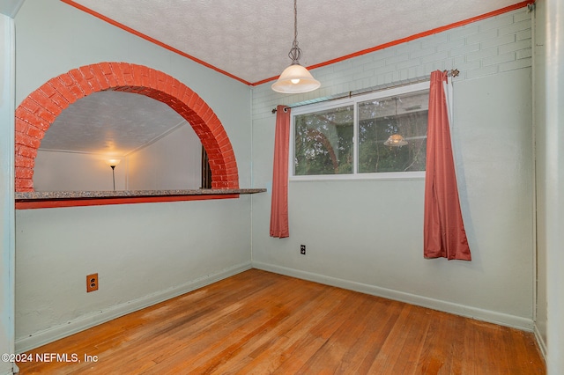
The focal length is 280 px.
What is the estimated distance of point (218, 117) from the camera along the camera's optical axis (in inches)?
131

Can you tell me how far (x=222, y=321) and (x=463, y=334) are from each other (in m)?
1.86

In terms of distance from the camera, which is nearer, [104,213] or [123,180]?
[104,213]

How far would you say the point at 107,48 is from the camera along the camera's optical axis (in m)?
2.32

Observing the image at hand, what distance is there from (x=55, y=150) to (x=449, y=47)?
22.2 feet

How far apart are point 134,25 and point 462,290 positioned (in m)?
3.62

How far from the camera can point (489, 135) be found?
2281 mm

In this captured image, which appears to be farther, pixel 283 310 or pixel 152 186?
pixel 152 186

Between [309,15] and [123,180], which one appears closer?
[309,15]

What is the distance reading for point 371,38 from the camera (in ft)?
8.59

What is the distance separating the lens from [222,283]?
3.18 metres

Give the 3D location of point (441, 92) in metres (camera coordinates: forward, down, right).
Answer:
(2.40, -0.81, 1.37)

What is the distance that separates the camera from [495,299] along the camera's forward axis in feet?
7.44

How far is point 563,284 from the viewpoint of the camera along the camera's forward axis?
1057 millimetres

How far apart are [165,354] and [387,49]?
10.5ft

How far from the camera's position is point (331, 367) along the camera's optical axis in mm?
1731

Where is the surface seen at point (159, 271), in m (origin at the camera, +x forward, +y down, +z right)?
(2.70, 0.81, -1.19)

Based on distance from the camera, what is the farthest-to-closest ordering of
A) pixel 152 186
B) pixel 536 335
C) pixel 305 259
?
pixel 152 186, pixel 305 259, pixel 536 335

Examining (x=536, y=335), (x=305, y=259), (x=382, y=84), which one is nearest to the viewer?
(x=536, y=335)

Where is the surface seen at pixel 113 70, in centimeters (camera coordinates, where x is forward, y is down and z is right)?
(234, -97, -141)

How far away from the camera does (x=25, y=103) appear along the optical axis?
1.88 m

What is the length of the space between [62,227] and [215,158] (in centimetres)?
172

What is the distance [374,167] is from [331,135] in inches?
25.4
